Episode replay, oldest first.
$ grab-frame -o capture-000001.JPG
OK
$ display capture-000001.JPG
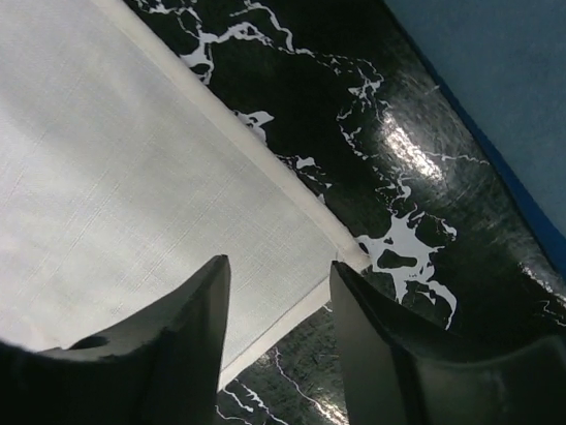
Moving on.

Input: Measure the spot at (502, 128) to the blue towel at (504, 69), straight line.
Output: 18 millimeters.
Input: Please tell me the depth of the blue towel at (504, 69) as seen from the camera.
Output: 117 millimeters.
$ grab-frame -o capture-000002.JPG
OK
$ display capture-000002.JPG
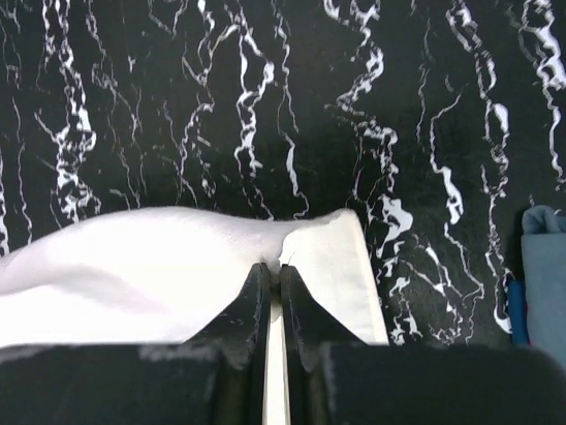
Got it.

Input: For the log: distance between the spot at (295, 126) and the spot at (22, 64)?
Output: 345 millimeters.
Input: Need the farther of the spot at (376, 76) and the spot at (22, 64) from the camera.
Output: The spot at (22, 64).
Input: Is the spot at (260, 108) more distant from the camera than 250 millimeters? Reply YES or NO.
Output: YES.
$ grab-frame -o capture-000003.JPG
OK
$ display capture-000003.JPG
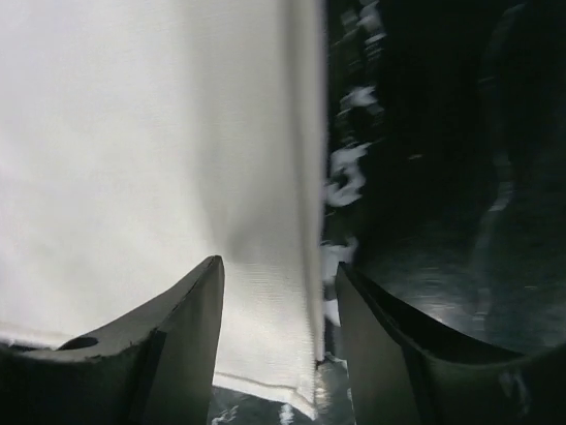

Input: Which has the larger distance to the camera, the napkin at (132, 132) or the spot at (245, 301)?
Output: The spot at (245, 301).
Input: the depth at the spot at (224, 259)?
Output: 166 millimeters.
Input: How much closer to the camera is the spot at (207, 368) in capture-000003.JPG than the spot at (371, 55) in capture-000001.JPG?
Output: 34 millimeters.
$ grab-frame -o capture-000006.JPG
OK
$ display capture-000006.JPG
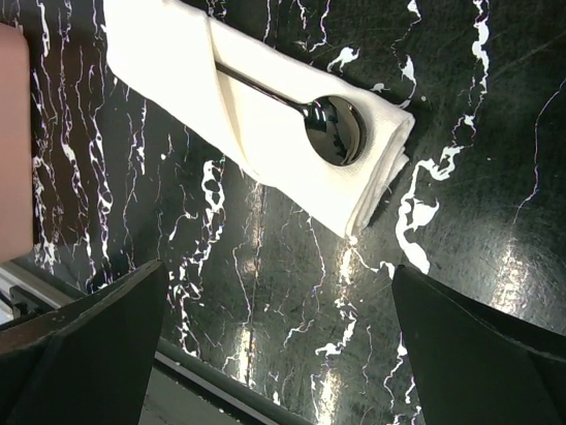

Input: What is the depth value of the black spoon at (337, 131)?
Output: 242 millimeters.
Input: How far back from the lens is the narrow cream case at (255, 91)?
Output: 277 millimeters.
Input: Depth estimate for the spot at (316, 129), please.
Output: 255 millimeters.
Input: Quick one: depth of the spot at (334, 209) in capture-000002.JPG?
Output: 394 millimeters.
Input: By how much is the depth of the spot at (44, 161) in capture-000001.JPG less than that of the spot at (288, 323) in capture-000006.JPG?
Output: 142 millimeters.
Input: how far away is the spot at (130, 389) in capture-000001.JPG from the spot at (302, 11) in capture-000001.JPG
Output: 138 millimeters.
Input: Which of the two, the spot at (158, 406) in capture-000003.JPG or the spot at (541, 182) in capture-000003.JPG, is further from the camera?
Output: The spot at (541, 182) in capture-000003.JPG.
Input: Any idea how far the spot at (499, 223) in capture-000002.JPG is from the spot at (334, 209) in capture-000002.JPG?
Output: 149 millimeters.
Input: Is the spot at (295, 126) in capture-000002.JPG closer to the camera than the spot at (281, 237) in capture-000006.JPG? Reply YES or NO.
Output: NO.
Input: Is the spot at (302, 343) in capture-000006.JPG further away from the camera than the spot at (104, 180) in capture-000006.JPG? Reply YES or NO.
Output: NO.
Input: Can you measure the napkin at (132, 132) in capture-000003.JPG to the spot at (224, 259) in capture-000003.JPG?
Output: 60 millimeters.
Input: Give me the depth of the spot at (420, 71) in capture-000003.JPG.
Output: 111 millimeters.
